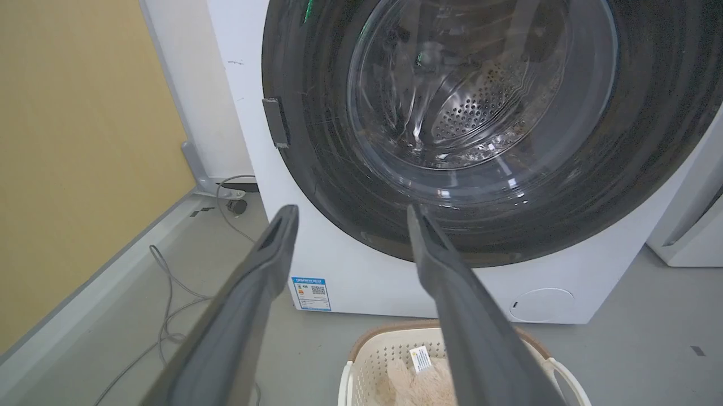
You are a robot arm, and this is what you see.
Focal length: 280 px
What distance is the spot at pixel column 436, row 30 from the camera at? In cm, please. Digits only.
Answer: 32.1
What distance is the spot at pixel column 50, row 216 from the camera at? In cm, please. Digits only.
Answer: 59.3
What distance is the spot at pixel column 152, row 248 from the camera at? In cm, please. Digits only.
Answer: 88.0
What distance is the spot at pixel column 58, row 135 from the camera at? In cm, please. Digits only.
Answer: 59.6
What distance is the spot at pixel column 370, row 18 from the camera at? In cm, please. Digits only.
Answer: 30.5
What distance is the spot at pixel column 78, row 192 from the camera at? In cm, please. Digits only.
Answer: 64.8
